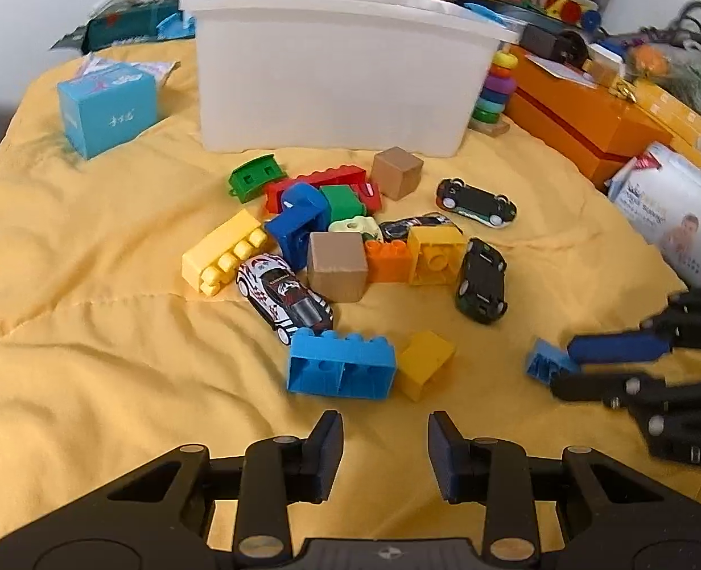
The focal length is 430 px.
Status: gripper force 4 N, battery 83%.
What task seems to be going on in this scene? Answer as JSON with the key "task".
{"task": "picking up scattered toys, probably to tidy them away"}

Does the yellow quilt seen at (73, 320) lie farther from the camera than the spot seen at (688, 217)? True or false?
False

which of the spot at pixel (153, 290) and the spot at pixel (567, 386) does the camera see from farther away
spot at pixel (153, 290)

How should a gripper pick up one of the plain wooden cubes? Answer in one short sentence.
Close the jaws evenly on two opposite flat sides, then lift it straight up.

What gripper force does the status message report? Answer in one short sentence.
The reported gripper force is 4 N.

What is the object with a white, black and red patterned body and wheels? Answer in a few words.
A toy car

